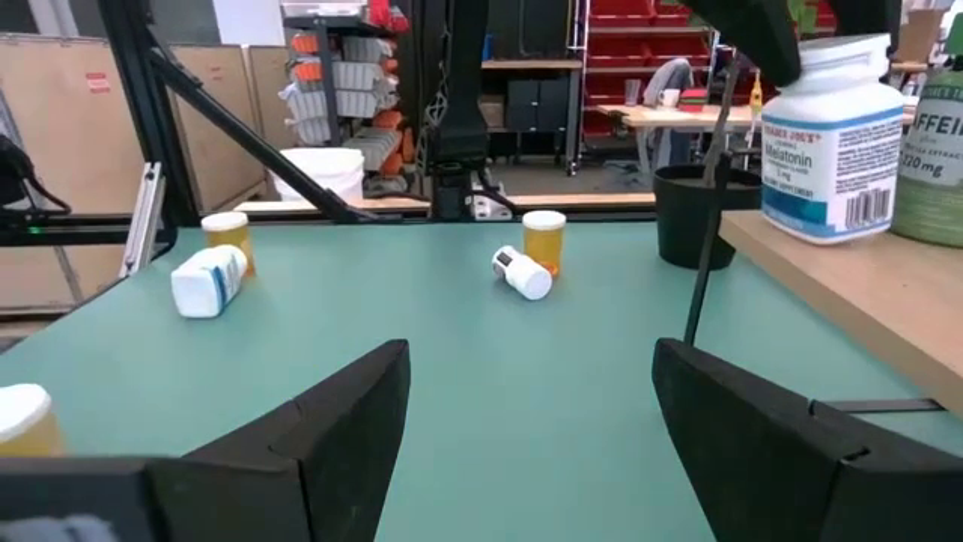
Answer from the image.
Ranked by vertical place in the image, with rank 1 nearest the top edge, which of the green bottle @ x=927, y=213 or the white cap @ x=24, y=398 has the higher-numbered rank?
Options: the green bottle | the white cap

the white cap

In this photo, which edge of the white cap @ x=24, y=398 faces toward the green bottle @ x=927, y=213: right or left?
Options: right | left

right

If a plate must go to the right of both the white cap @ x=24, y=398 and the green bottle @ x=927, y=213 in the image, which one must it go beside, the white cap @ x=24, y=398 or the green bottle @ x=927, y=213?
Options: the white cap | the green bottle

the green bottle

